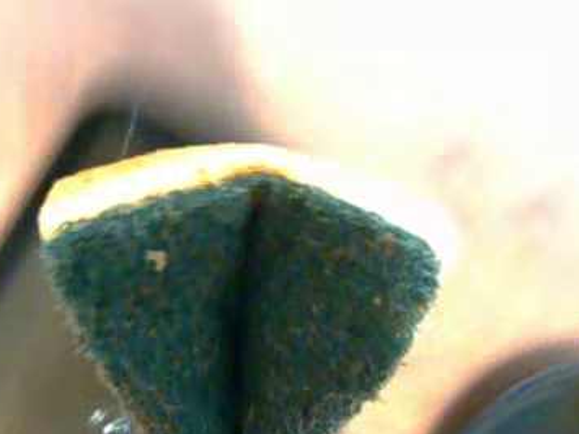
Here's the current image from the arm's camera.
**the camera and the folded sponge located at (243, 314) less than 0.05 m apart?**
Nope

**What distance is point (558, 256) from the camera at? Answer in meters. Round it. Answer in a sentence.**
Point (558, 256) appears at a camera distance of 0.42 m.

**i need the depth for point (100, 318)
Answer in meters. Round it. Answer in a sentence.**
Point (100, 318) is at a depth of 0.07 m.

**So how far away from us is point (30, 118) in this picture? Answer in meters. Round it. Answer in a sentence.**
The z-distance from the camera to point (30, 118) is 0.29 m.

